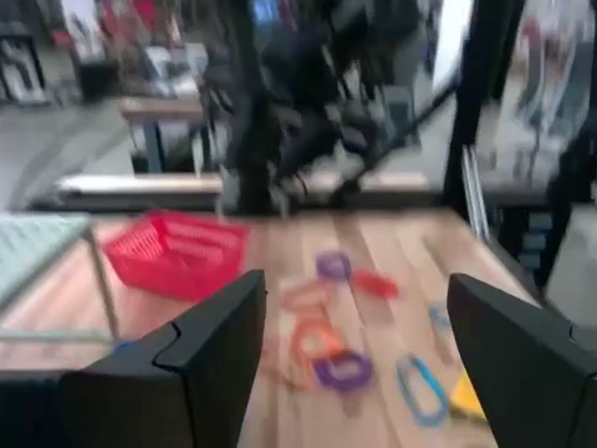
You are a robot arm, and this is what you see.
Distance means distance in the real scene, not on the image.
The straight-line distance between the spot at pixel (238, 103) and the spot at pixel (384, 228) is 0.315 meters.
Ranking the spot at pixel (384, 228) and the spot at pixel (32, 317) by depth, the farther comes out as the spot at pixel (384, 228).
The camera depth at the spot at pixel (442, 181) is 0.712 meters.
